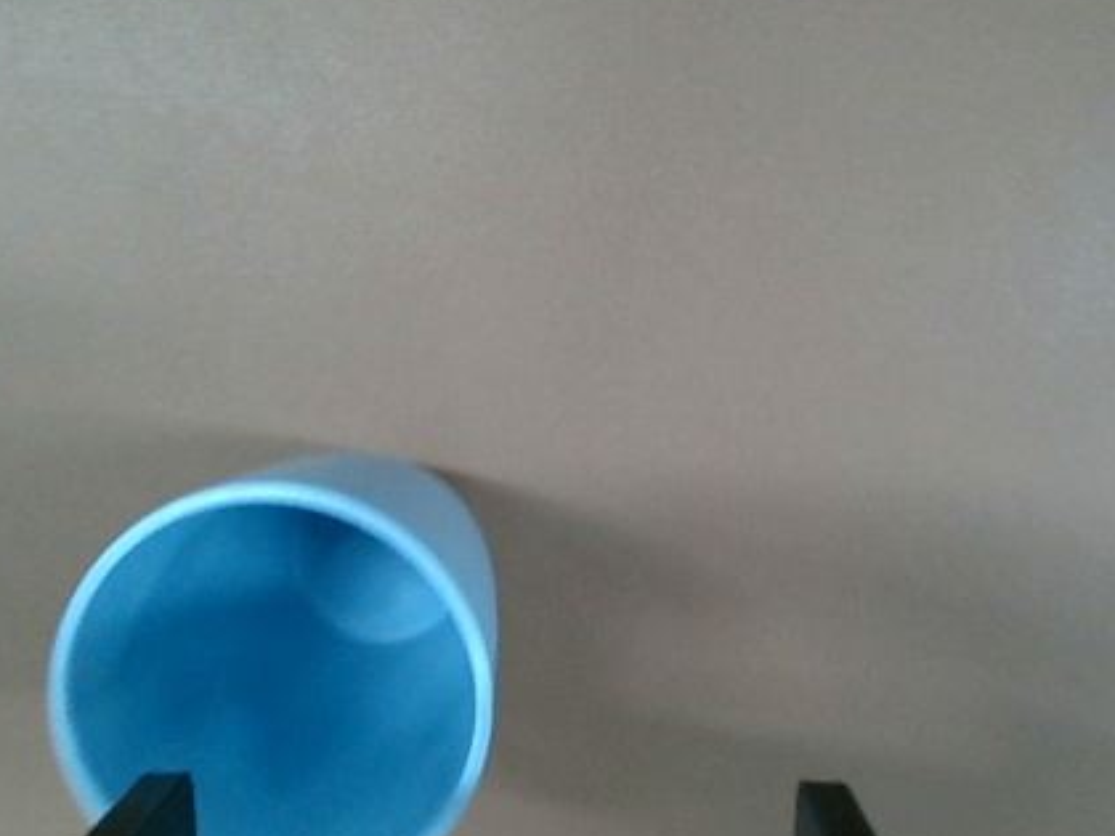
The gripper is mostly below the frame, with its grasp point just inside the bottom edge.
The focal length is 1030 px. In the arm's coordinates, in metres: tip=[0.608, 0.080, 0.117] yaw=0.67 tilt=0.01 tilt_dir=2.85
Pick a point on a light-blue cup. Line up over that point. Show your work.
Light-blue cup: pixel (280, 640)
Going straight down, the gripper lands at: (532, 602)
Error right in the picture ≈ -0.064 m
Error up in the picture ≈ -0.004 m
Picture right, in the arm's axes = (cos(yaw), sin(yaw)) = (cos(0.67), sin(0.67)) = (0.784, 0.621)
Picture up, in the arm's axes = (-sin(yaw), cos(yaw)) = (-0.621, 0.784)
Move = error right × picture right + error up × picture up = -0.064 × (0.784, 0.621) + (-0.004) × (-0.621, 0.784) = (-0.048, -0.043) m
New position = tip + move = (0.608, 0.080) + (-0.048, -0.043) = (0.560, 0.037) m
Distance to move = √((-0.048)² + (-0.043)²) = 0.064 m
Lined up to begin with (within 0.02 m)? 0.064 ≥ 0.02, so no
